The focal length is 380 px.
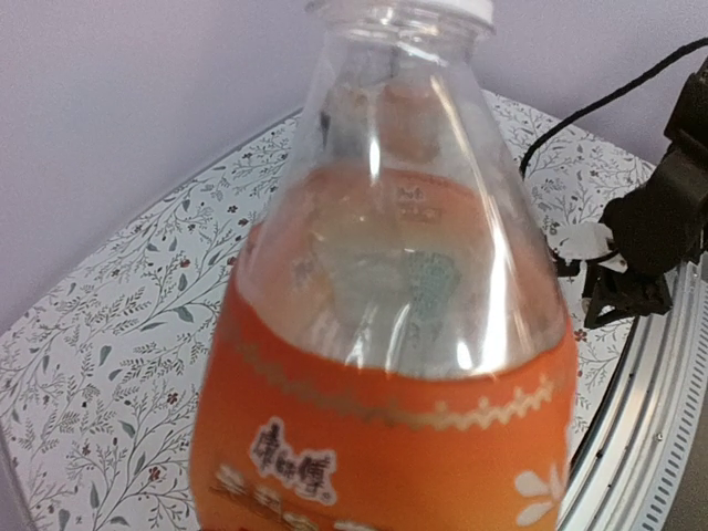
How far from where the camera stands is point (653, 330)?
1.206 feet

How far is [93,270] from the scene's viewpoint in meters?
0.516

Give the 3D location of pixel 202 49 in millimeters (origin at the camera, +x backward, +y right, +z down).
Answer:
(-543, -253, -362)

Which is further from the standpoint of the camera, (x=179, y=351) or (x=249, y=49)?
(x=249, y=49)

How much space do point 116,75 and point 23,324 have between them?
0.431 metres

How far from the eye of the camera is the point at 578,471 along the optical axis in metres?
0.287

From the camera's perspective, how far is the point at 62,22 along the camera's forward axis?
344 mm

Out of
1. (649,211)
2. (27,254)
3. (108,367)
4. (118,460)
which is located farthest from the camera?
(27,254)

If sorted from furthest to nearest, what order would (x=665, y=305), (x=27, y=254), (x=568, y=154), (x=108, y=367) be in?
(x=568, y=154) → (x=27, y=254) → (x=108, y=367) → (x=665, y=305)

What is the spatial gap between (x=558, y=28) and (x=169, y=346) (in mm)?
893

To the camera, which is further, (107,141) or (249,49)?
(249,49)

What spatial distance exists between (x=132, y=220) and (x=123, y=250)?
2.85 inches

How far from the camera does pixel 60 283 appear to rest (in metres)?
0.505

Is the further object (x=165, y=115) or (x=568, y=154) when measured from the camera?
(x=568, y=154)

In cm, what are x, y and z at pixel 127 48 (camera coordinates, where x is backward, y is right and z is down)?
(-44.4, -34.0, -32.4)

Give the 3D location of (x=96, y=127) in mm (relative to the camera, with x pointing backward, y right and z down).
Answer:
(-472, -395, -207)

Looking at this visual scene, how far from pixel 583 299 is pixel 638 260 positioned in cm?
21.1

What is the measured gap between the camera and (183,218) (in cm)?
56.9

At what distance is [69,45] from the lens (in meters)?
0.372

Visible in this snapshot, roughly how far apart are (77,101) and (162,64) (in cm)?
15.0

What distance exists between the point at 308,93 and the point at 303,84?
0.027m

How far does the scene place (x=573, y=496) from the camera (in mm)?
272

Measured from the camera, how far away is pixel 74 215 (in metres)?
0.505
